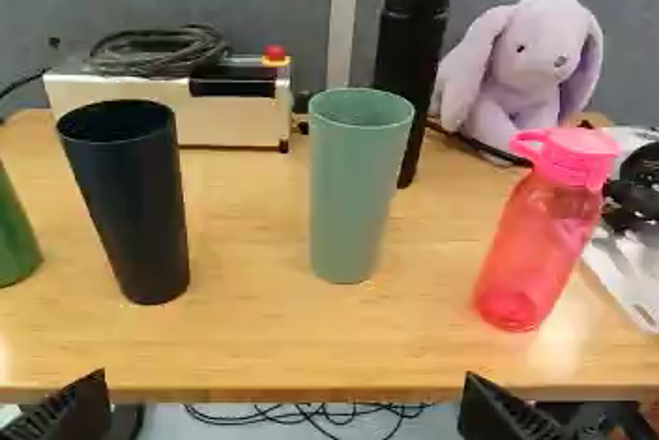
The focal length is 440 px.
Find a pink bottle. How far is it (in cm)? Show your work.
Location: (541, 234)
Edges: (516, 331), (568, 128)
Size in the image = sqrt((568 - 516)^2 + (331 - 128)^2) = 210 px
Physical size: about 17.6 cm
Depth = focal length * physical size / size in the image = 440 * 17.6 / 210 = 36.9 cm
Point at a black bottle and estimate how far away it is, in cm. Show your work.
Location: (414, 38)
Edges: (378, 46), (439, 62)
Size in the image = sqrt((439 - 378)^2 + (62 - 46)^2) = 63 px
Physical size: about 7.1 cm
Depth = focal length * physical size / size in the image = 440 * 7.1 / 63 = 49.6 cm
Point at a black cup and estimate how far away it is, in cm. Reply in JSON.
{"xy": [131, 206], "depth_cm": 35.6}
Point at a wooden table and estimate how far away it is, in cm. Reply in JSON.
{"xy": [233, 364], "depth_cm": 38.0}
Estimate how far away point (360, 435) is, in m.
1.03
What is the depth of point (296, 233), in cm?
52.7
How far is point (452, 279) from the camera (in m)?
0.47
